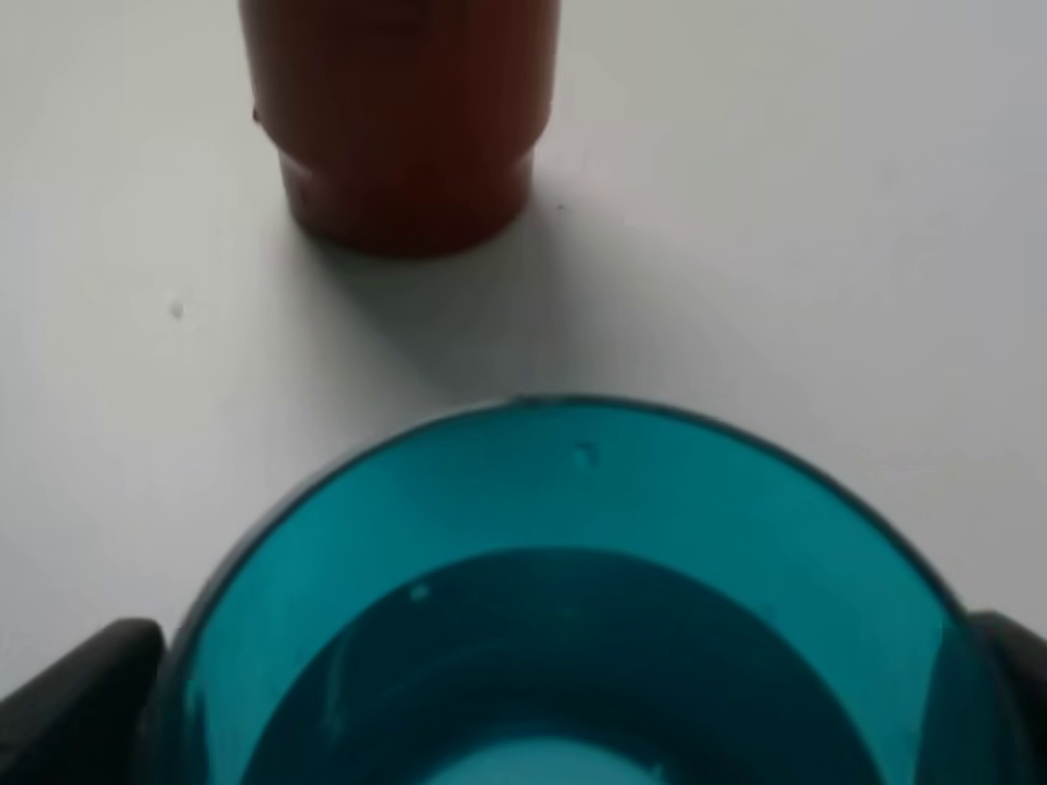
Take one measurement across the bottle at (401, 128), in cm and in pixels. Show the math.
Real size ≈ 6.9 cm
Endpoints: (264, 128), (543, 128)
Size in the image = 543 − 264 = 279 px
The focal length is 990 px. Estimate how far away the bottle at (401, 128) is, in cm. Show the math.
Depth = focal length × real size / size in the image = 990 × 6.9 / 279 = 24.5 cm
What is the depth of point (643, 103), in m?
0.311
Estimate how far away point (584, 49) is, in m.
0.329
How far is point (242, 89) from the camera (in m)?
0.307
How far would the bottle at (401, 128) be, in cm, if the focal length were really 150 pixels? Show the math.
Depth = focal length × real size / size in the image = 150 × 6.9 / 279 = 3.7 cm
